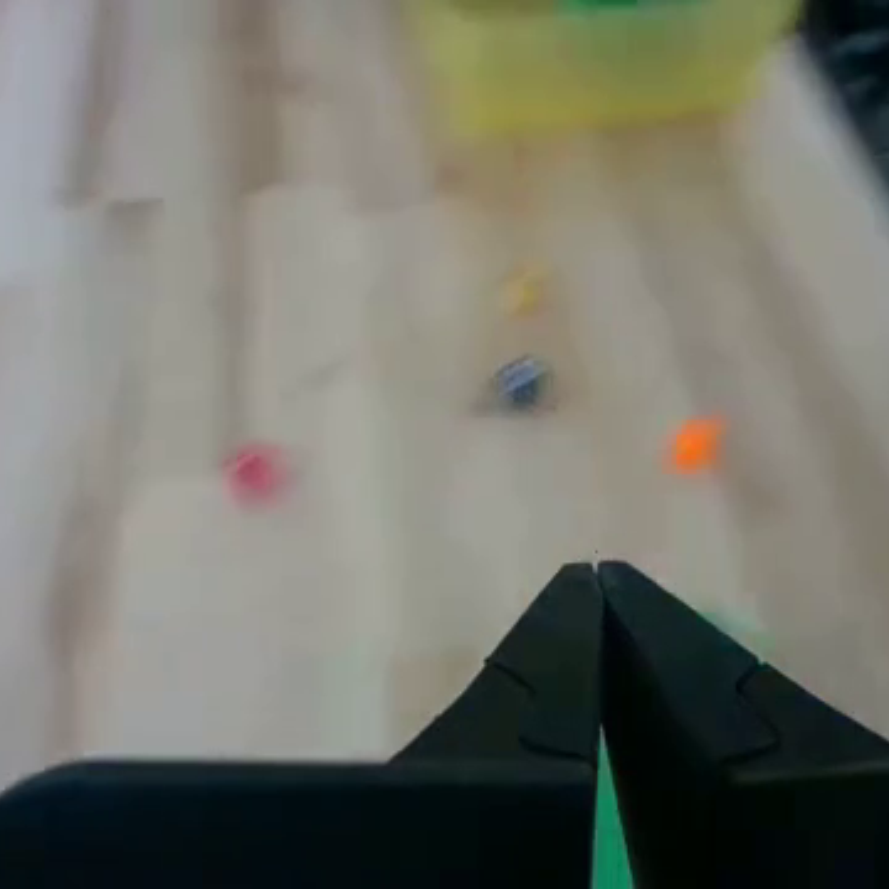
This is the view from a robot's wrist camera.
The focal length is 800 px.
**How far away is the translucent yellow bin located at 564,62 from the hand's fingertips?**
13.9 in

